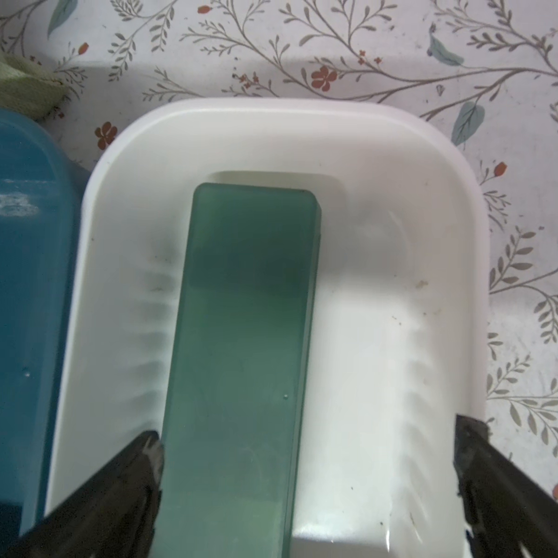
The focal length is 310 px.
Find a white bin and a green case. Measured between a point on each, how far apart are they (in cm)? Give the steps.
White bin: at (397, 343), depth ≈ 17.8 cm
Green case: at (233, 411), depth ≈ 15.8 cm
Gap in the image plane ≈ 9.3 cm
Depth gap = 17.8 − 15.8 = 2.0 cm
Total distance = √(gap in the image plane² + depth gap²) = √(9.3² + 2.0²) = 9.5 cm
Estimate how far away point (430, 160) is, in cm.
12.9
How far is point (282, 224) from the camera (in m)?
0.163
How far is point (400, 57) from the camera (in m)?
0.194
